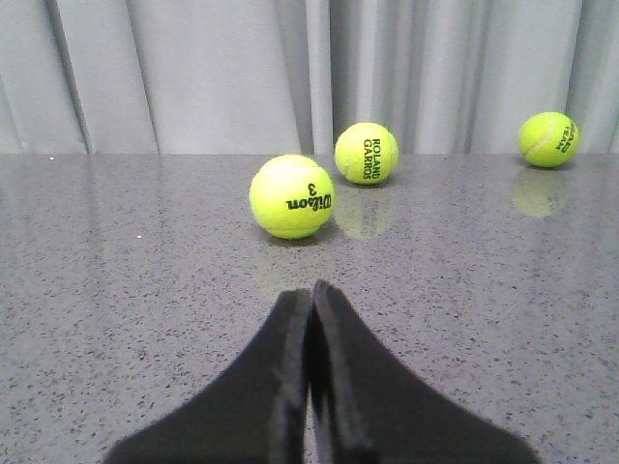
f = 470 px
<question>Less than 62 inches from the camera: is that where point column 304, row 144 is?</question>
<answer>yes</answer>
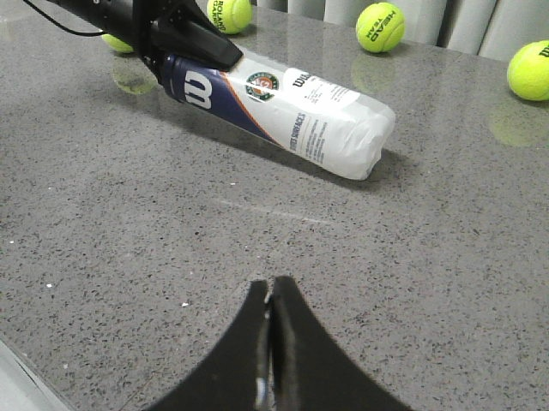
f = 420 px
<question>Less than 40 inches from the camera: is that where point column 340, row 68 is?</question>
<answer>yes</answer>
